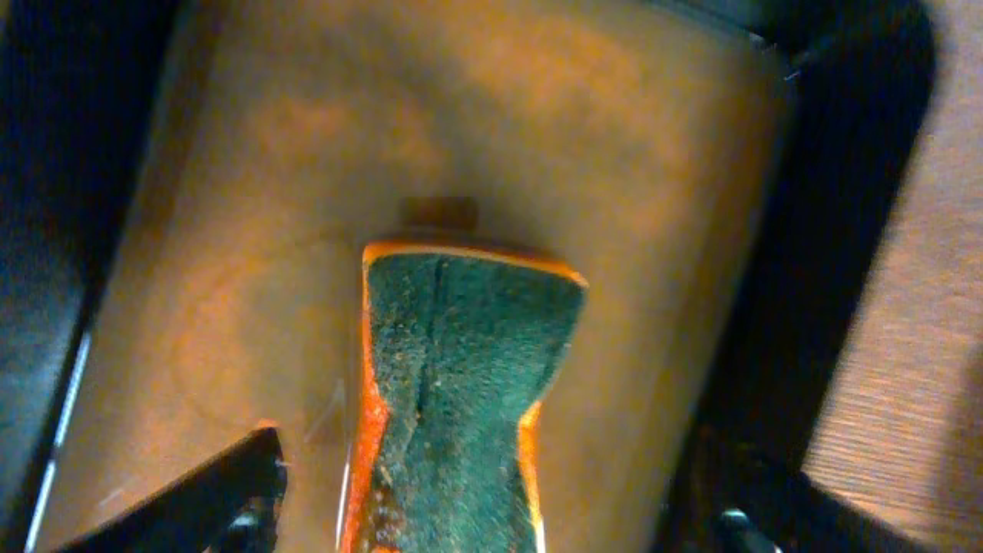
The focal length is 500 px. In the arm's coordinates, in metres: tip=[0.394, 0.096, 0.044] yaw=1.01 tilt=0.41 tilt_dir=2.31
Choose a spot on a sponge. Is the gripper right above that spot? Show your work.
Sponge: at (469, 309)
Going straight down, the gripper lands at: (476, 411)
Offset right in the picture ≈ -0.002 m
Offset up in the picture ≈ 0.025 m
Picture right, in the arm's axes = (cos(yaw), sin(yaw)) = (cos(1.01), sin(1.01)) = (0.532, 0.847)
Picture up, in the arm's axes = (-sin(yaw), cos(yaw)) = (-0.847, 0.532)
Move = offset right · picture right + offset up · picture up = -0.002 · (0.532, 0.847) + 0.025 · (-0.847, 0.532) = (-0.022, 0.012) m
Goal = tip + move = (0.394, 0.096) + (-0.022, 0.012) = (0.372, 0.108) m
Length of the move = √((-0.022)² + 0.012²) = 0.025 m
Lined up (within 0.02 m)? 0.025 ≥ 0.02, so no
